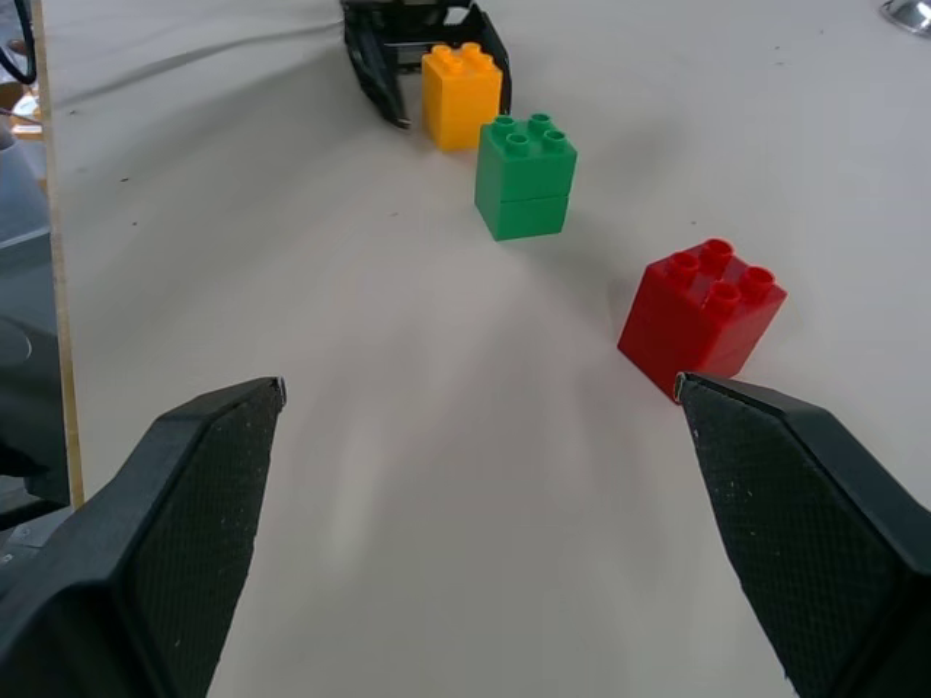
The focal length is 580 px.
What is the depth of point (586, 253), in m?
0.23
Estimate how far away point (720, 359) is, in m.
0.17
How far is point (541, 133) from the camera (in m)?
0.23
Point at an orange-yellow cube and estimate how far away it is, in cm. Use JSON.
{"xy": [463, 79], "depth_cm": 26.1}
